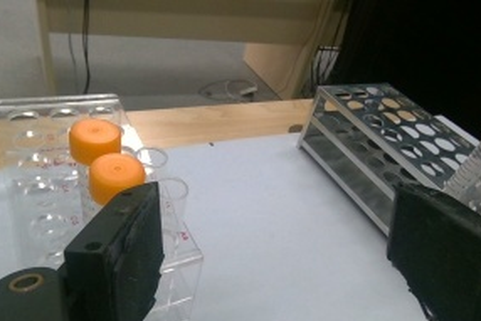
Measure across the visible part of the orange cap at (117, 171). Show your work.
True span ~ 2.0 cm
Opposite edges: (90, 187), (137, 160)
Apparent span = sqrt((137 - 90)**2 + (187 - 160)**2) = 54 px
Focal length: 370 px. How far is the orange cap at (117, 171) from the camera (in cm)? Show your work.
Depth = focal length * true span / apparent span = 370 * 2.0 / 54 = 13.7 cm
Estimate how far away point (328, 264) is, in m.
0.289
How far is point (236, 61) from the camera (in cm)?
228.8
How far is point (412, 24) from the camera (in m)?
1.211
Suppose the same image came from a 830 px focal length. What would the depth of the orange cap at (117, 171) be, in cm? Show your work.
Depth = focal length * true span / apparent span = 830 * 2.0 / 54 = 30.7 cm
